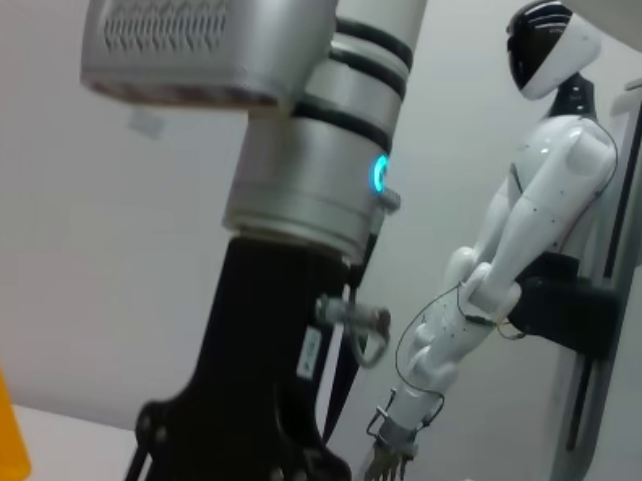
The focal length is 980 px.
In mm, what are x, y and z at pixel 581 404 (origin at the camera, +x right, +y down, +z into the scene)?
(546, 345, 2130)

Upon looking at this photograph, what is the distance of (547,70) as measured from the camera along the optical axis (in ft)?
7.019

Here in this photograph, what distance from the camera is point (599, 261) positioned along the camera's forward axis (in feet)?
6.932

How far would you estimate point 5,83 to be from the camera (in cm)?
84.9

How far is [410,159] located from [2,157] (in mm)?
1821

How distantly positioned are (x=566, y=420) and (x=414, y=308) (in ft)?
2.015

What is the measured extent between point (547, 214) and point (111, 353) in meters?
1.285

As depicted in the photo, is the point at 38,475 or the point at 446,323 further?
the point at 446,323

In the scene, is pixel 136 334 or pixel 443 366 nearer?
pixel 136 334

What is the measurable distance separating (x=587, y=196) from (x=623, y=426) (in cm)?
51.1

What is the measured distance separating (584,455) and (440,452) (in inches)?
21.40

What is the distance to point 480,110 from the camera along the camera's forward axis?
2585 millimetres

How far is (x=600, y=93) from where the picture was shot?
2.561 metres

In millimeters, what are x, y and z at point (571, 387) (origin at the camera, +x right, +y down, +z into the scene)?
(528, 312, 2137)

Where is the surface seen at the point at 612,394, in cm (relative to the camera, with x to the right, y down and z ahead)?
(60.5, 32.2, 211.8)

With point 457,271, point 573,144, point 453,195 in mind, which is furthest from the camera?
point 453,195

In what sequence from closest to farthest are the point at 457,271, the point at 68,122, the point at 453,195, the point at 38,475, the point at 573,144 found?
the point at 38,475 < the point at 68,122 < the point at 573,144 < the point at 457,271 < the point at 453,195

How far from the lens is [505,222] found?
87.38 inches

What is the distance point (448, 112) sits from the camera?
2.586 meters

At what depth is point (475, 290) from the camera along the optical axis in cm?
201.2

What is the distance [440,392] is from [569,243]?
0.420 metres

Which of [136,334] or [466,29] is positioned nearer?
[136,334]

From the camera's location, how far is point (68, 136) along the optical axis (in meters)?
0.855
